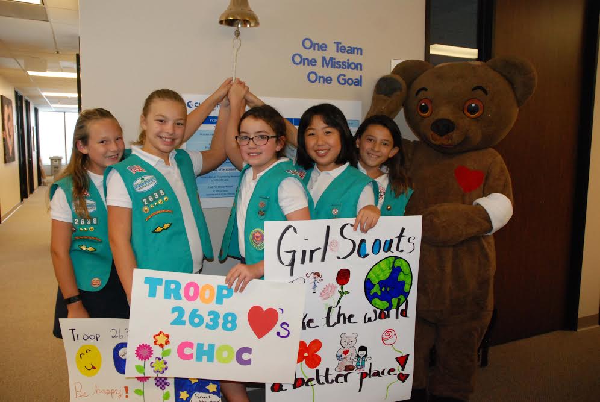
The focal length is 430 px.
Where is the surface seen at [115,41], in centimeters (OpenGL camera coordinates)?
(-83, 72, -193)

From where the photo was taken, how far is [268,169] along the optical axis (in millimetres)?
1654

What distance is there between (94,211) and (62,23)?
4.08 metres

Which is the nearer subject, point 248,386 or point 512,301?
point 248,386

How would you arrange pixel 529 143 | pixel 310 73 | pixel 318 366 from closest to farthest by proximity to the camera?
pixel 318 366, pixel 310 73, pixel 529 143

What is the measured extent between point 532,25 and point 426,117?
135cm

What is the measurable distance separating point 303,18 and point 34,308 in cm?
327

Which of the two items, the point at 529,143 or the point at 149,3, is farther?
the point at 529,143

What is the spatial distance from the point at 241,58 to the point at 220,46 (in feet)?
0.38

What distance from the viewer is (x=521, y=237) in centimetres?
297

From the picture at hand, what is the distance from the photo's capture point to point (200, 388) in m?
1.69

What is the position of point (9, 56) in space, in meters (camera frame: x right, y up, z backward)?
(-4.39, 2.19, -6.49)

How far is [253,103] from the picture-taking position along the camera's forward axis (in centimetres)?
206

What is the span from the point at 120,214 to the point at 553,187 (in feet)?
9.41

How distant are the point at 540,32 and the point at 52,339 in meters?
3.97

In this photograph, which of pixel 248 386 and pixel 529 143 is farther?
pixel 529 143

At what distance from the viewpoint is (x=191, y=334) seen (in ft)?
4.83

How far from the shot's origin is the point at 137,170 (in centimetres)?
156

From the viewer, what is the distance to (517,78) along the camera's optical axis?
6.67 ft

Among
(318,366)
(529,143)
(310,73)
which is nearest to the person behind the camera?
(318,366)

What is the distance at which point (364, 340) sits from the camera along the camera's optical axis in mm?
1630

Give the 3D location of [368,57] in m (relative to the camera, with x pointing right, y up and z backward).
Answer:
(0.39, 0.82, -2.44)

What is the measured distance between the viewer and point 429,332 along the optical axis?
2.15 metres
